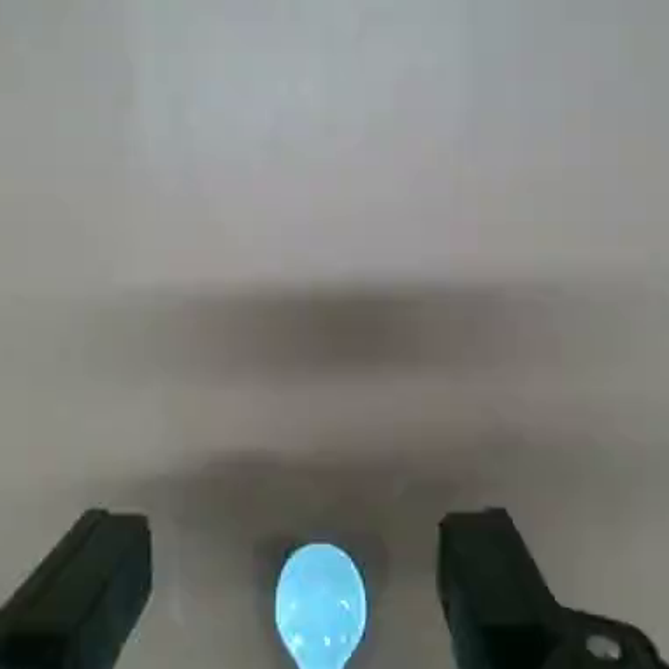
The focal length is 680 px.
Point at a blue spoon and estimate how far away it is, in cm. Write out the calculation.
Location: (322, 604)
Opposite edges: (278, 634), (364, 634)
Apparent size = 364 - 278 = 86 px
True size ≈ 3.1 cm
Distance from the camera = focal length * true size / apparent size = 680 * 3.1 / 86 = 24.5 cm
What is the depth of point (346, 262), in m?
0.229
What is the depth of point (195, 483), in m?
0.244
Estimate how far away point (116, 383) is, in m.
0.237
